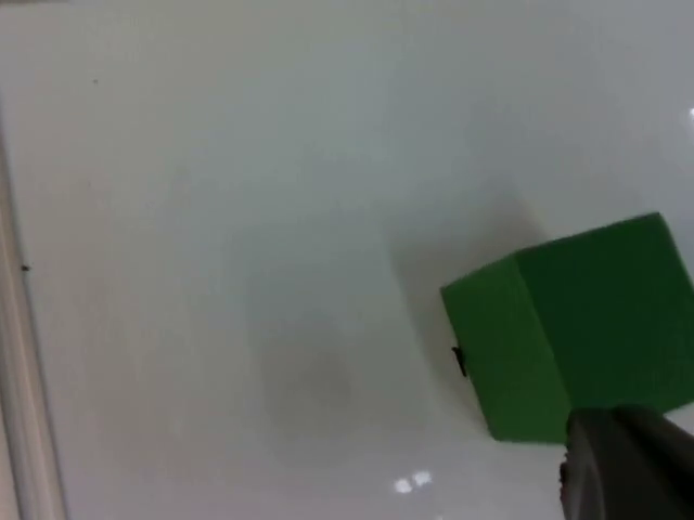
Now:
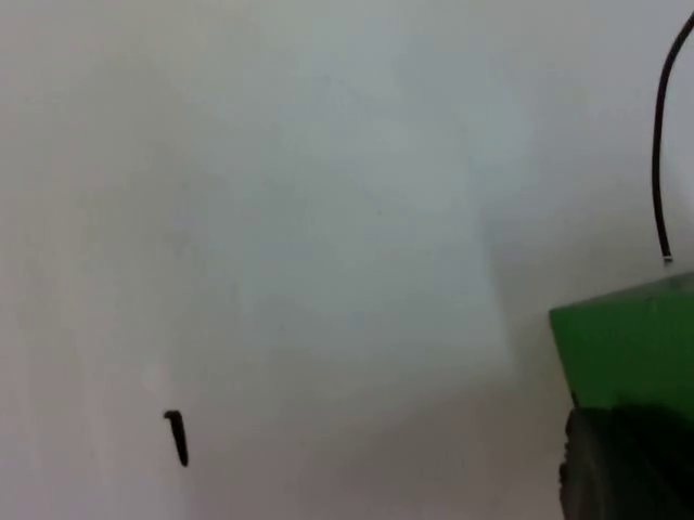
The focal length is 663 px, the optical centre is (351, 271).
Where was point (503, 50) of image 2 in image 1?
[614, 138]
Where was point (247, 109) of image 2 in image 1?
[474, 178]
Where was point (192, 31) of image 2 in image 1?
[441, 134]
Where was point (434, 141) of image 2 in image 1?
[579, 193]
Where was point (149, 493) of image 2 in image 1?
[444, 396]
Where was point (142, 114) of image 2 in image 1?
[419, 182]
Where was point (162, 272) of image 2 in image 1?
[438, 271]
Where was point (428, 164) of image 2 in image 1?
[577, 207]
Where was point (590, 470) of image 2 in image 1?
on the gripper
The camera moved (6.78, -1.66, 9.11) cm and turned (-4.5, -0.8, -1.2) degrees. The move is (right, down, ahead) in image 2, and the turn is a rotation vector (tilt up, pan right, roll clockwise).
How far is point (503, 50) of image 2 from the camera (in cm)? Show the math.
In image 1: (614, 138)
Lens distortion: small
Without the rotation = (614, 138) rotated by (4.5, 0.8, 1.2) degrees = (633, 88)
Shift in x = 633 - 503 = 130 px
Pixels from centre = 633 - 351 = 282 px
Depth = (focal length * move right - pixels from centre * move ahead) / shift = (663 * 6.78 - 282 * 9.11) / 130 = (4495.14 - 2569.02) / 130 = 1926.12 / 130 = 14.8 cm
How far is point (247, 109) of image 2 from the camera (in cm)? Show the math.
In image 1: (474, 178)
Lens distortion: small
Without the rotation = (474, 178) rotated by (4.5, 0.8, 1.2) degrees = (488, 127)
Shift in x = 488 - 247 = 241 px
Pixels from centre = 488 - 351 = 137 px
Depth = (focal length * move right - pixels from centre * move ahead) / shift = (663 * 6.78 - 137 * 9.11) / 241 = (4495.14 - 1248.07) / 241 = 3247.07 / 241 = 13.5 cm
